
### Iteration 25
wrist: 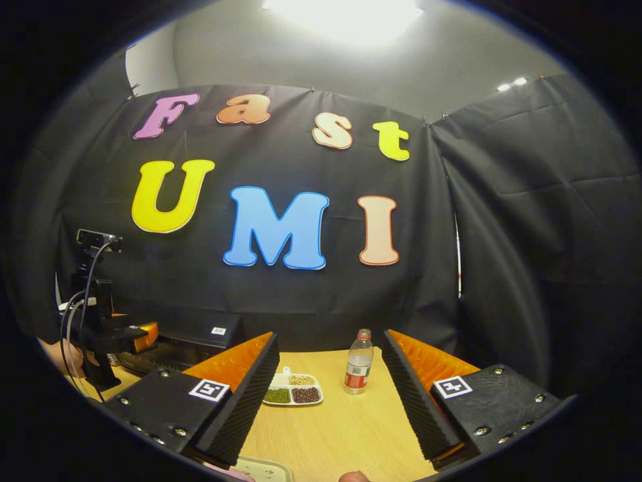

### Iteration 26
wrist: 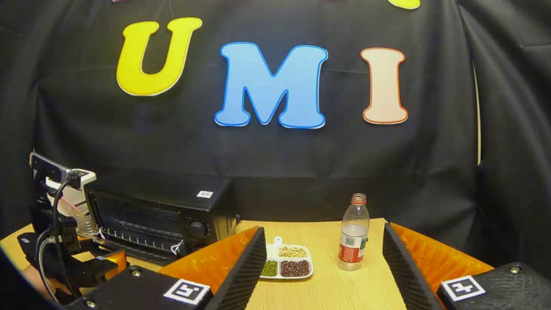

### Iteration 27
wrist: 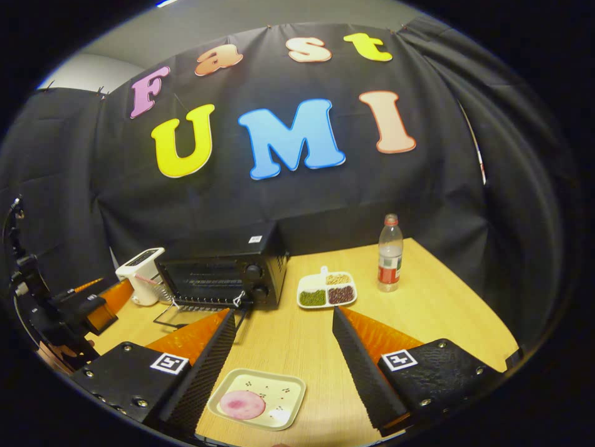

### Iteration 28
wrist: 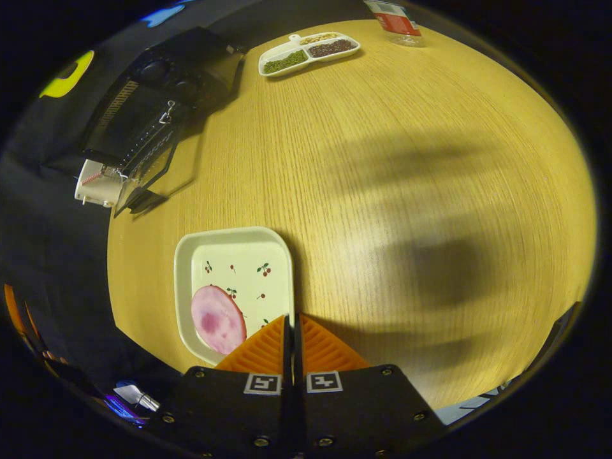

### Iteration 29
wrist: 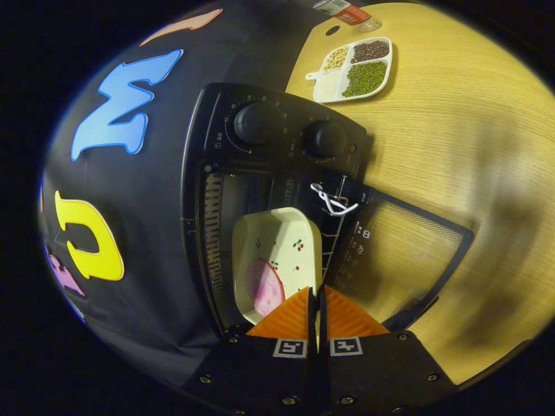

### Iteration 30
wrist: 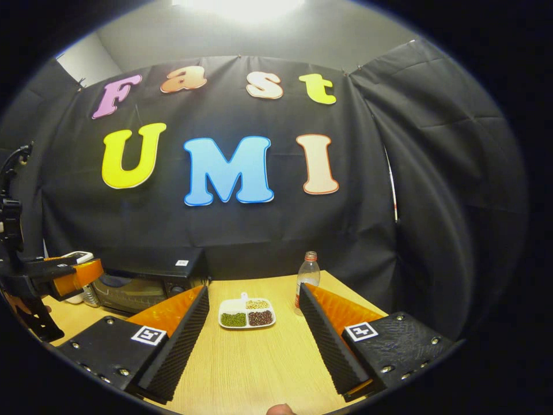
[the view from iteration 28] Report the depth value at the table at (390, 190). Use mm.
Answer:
approx. 126 mm
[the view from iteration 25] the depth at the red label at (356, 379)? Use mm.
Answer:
approx. 405 mm
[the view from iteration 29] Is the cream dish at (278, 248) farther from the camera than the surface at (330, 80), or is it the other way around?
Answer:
the surface at (330, 80)
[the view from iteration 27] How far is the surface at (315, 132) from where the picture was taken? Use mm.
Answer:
approx. 607 mm
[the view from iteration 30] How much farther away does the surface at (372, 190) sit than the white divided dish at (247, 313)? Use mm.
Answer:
approx. 324 mm
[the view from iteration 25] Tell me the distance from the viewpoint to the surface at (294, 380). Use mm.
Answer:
approx. 454 mm
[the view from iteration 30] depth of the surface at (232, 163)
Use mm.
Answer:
approx. 634 mm
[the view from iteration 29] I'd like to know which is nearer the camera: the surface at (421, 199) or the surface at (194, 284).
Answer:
the surface at (421, 199)
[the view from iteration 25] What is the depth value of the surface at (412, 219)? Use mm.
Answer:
approx. 798 mm
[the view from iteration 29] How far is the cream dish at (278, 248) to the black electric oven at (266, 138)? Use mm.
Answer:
approx. 112 mm
